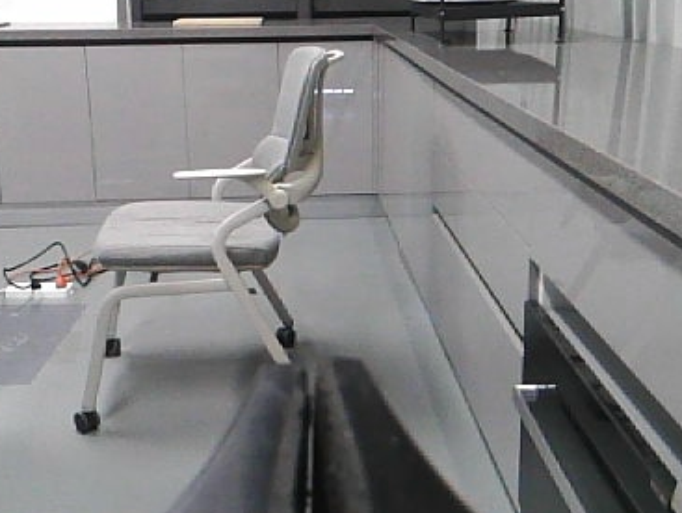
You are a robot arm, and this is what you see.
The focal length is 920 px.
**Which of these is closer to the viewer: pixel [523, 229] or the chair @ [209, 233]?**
pixel [523, 229]

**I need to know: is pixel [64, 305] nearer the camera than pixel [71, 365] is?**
no

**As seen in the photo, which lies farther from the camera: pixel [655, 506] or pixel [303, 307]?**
pixel [303, 307]

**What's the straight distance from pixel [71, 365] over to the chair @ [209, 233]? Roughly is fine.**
2 feet

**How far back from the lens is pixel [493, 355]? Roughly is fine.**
6 feet

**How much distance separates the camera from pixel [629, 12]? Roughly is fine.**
9 feet

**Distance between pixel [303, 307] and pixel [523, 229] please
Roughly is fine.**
5 feet

